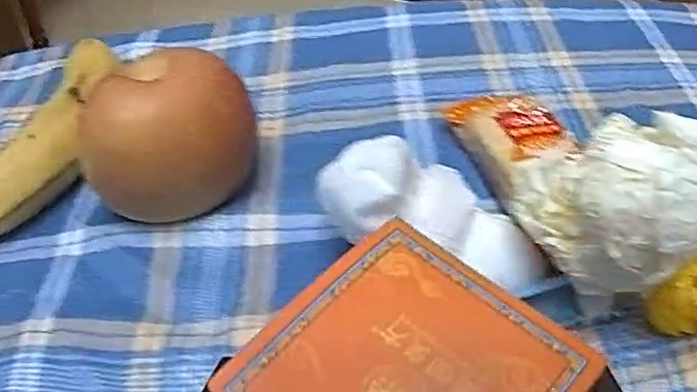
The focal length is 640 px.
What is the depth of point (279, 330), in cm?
9.2
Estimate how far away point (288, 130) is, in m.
0.285
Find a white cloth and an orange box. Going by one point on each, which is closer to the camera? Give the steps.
White cloth: pixel (373, 183), depth ~ 18.4 cm
Orange box: pixel (407, 389), depth ~ 8.7 cm
Comparison: 8.7 < 18.4
Closer: orange box
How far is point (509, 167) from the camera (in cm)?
24.0
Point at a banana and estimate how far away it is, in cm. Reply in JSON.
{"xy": [34, 164], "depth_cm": 23.2}
